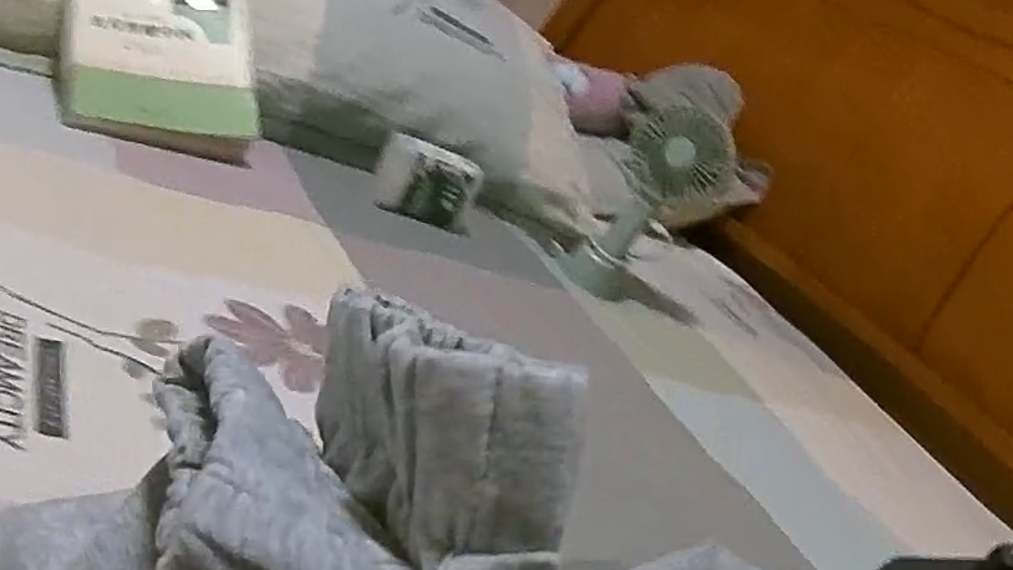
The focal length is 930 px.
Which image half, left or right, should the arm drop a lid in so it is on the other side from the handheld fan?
Left.
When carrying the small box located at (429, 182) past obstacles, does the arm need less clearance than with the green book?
Yes.
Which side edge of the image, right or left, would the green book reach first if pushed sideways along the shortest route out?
Left.
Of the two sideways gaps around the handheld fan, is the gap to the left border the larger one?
Yes.
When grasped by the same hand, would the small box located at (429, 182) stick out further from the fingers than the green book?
No.
